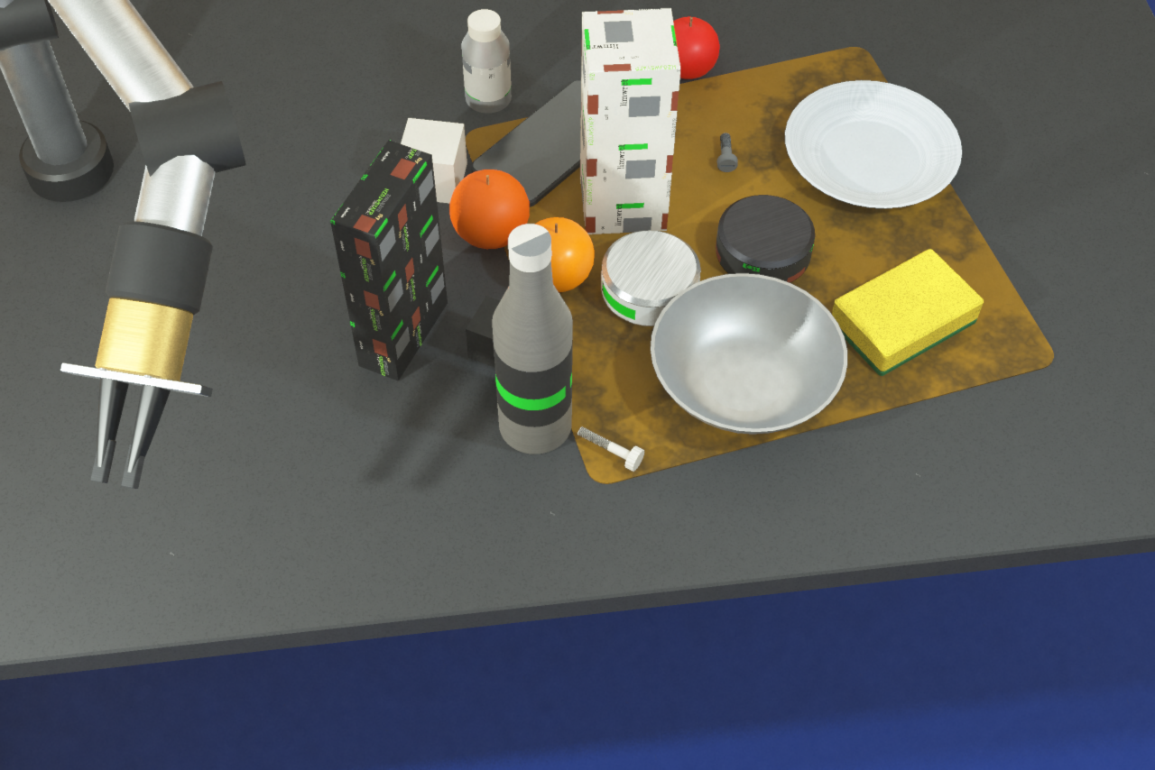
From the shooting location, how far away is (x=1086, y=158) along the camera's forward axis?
4.580 feet

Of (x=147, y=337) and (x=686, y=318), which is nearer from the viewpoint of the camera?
(x=147, y=337)

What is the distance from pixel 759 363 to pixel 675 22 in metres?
0.379

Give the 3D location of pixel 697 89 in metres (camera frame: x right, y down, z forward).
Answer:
(0.117, -0.288, 1.443)

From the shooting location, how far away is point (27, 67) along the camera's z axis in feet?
4.067

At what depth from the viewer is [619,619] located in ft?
6.065

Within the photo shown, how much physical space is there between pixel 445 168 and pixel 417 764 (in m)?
0.769

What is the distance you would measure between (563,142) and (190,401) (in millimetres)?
423

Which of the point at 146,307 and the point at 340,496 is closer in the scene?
the point at 146,307

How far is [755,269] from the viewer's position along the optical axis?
127.8 cm

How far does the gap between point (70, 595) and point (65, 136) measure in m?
0.430

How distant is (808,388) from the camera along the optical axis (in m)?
1.225

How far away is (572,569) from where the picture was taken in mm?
1143

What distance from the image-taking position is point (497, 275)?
4.297 feet

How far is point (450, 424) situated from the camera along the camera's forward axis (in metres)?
1.219

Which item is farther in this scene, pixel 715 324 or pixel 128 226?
pixel 715 324

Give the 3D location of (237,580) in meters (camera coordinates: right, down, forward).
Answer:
(-0.261, 0.150, 1.135)
